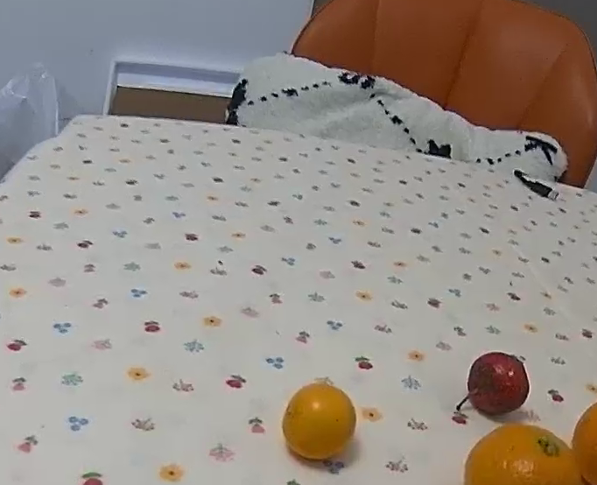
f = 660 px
Say the depth of pixel (x=497, y=30).
[a] 140.8cm [b] 67.6cm [c] 97.6cm

[c] 97.6cm

Say the depth of pixel (x=349, y=232).
[a] 38.7cm [b] 19.7cm

[a] 38.7cm

Say the depth of pixel (x=449, y=320).
[a] 31.5cm [b] 50.6cm

[a] 31.5cm

Say the depth of pixel (x=560, y=171).
[a] 87.7cm [b] 165.1cm [c] 311.1cm

[a] 87.7cm

Say the depth of pixel (x=188, y=125).
[a] 82.2cm [b] 52.3cm [c] 129.2cm

[b] 52.3cm

Say the depth of pixel (x=565, y=334).
[a] 32.7cm [b] 15.2cm [c] 70.5cm [d] 152.0cm

[a] 32.7cm

